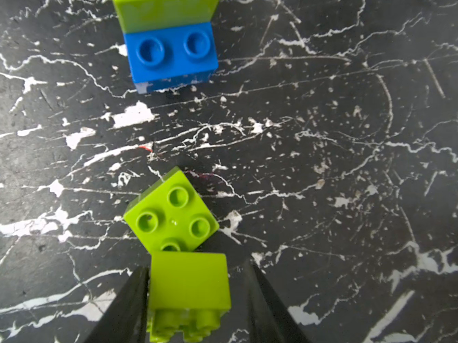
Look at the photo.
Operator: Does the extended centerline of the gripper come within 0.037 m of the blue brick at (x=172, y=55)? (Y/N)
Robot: N
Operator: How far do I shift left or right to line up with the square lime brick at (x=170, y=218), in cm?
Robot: Left: 1.3 cm
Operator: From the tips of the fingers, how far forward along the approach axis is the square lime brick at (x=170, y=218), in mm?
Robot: Around 14 mm
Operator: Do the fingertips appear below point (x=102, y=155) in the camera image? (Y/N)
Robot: Y
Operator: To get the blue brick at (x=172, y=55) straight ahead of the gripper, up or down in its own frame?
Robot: Up
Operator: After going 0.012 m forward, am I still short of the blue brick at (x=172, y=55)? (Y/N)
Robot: Y
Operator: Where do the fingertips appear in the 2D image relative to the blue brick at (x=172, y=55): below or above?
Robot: Below
